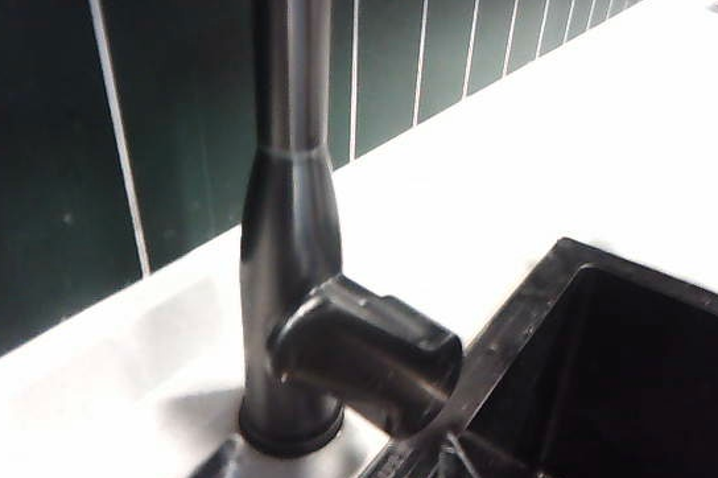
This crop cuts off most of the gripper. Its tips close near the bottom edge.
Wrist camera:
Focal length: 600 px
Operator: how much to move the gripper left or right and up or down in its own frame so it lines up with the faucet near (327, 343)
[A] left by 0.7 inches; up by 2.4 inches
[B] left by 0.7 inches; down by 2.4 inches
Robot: B
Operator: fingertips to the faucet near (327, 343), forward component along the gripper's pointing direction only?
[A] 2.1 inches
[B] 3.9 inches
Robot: B
